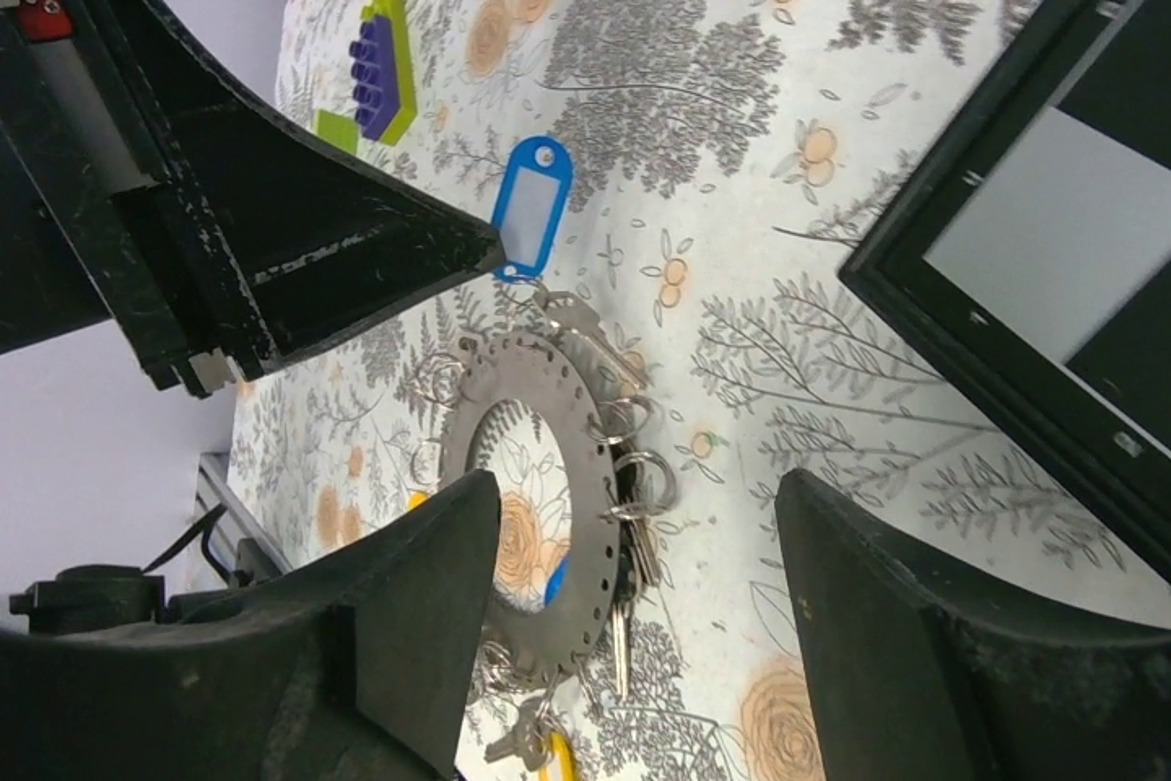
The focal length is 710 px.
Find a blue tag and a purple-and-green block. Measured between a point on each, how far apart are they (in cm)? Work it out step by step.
Blue tag: pixel (535, 186), depth ≈ 23.0 cm
Purple-and-green block: pixel (383, 74), depth ≈ 38.4 cm
Gap in the image plane ≈ 15.3 cm
Depth gap = 38.4 − 23.0 = 15.4 cm
Total distance = √(gap in the image plane² + depth gap²) = √(15.3² + 15.4²) = 21.7 cm
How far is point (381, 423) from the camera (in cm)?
39.8
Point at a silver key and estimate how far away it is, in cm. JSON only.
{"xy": [521, 744], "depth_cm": 27.6}
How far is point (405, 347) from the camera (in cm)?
38.0
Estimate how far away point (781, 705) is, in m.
0.19
